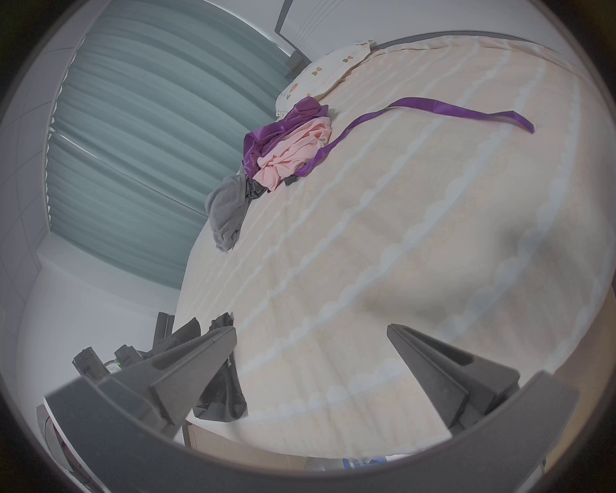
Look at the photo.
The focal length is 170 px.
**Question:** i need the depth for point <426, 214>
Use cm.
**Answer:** 13.0 centimetres

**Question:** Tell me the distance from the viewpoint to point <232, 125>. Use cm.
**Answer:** 115.8 centimetres

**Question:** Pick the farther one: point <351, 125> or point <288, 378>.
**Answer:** Point <351, 125>

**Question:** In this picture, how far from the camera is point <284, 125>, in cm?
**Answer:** 31.2 centimetres

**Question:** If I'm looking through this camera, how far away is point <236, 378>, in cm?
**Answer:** 23.0 centimetres

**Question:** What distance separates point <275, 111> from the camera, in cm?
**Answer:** 117.8 centimetres

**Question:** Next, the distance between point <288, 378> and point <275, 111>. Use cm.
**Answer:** 168.4 centimetres

